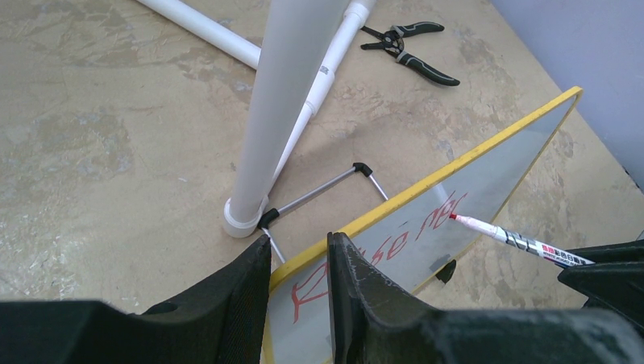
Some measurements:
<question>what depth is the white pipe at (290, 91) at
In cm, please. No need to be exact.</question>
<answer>15</answer>
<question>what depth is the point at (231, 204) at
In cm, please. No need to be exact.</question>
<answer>28</answer>
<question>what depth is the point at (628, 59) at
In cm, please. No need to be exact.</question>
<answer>59</answer>
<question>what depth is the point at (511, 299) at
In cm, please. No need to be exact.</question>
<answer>43</answer>
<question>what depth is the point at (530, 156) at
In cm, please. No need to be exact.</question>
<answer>29</answer>
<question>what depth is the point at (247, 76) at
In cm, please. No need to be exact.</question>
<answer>43</answer>
